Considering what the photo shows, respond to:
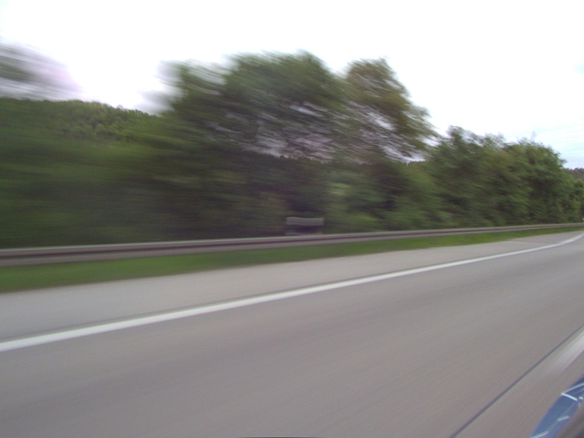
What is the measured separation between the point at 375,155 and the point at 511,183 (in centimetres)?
2023

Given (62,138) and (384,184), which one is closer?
(62,138)

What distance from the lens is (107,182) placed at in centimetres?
1318

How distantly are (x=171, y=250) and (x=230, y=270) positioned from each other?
1.58m

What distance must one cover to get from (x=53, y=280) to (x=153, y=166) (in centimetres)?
782

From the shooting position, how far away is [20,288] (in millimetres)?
6581

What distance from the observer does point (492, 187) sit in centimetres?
3436

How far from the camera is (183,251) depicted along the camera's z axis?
29.3 feet

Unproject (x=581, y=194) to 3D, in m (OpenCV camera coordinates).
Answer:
(49.78, -4.02, 63.68)

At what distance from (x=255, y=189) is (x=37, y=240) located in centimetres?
961

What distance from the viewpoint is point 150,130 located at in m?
12.9

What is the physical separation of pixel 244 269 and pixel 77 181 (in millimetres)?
7564

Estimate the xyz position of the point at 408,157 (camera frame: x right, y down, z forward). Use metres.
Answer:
(9.04, -4.61, 28.33)

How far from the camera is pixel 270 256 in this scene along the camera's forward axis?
1126 centimetres

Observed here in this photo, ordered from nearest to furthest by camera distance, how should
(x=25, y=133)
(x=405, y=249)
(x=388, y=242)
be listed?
(x=25, y=133), (x=405, y=249), (x=388, y=242)

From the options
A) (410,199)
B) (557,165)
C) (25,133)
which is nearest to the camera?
(25,133)

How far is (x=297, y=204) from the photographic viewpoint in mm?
17906

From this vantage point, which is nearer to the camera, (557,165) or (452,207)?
(452,207)

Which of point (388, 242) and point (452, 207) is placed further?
point (452, 207)

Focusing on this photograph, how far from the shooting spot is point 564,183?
43396 mm

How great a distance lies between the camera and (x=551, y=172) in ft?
138

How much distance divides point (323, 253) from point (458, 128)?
21.9 m

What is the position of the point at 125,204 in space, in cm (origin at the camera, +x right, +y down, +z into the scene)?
(-585, -50, 1258)
